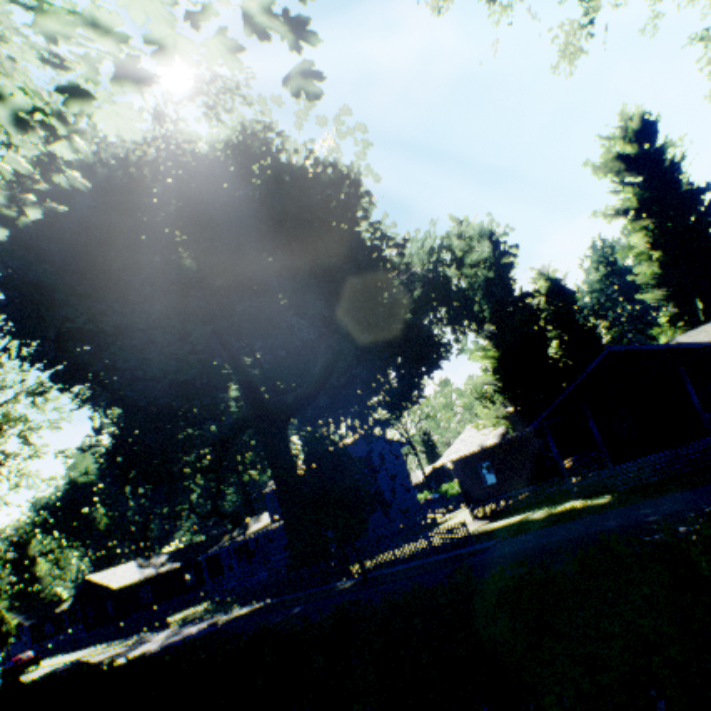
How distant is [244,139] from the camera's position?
29145mm

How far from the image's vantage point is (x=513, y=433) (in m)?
33.6

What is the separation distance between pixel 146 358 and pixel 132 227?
8595mm

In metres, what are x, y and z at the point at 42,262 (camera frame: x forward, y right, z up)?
(23.60, -12.49, 3.71)

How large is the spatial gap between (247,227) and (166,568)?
46.7 metres

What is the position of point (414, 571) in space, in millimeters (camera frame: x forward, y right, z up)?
(23250, 2676, -9586)

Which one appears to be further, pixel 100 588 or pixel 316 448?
pixel 100 588

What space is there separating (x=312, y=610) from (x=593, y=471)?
16410 millimetres

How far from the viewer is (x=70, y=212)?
87.7 feet

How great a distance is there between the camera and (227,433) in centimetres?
3655

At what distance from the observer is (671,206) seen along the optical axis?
1499 inches

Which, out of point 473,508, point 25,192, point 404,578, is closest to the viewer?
point 404,578

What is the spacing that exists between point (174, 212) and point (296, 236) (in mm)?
6256

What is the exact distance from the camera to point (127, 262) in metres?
27.0

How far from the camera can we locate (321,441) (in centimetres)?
2655

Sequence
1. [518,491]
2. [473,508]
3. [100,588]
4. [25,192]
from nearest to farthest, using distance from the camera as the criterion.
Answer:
[25,192] < [518,491] < [473,508] < [100,588]

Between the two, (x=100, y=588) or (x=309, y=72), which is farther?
(x=100, y=588)

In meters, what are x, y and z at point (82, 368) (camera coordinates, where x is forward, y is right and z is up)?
(34.76, -16.26, -0.82)

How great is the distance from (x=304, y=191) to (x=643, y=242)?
26.7 meters

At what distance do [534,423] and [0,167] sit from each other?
83.1ft

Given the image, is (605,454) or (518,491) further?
(518,491)

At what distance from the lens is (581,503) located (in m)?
24.8

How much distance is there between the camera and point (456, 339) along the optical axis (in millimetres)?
35473
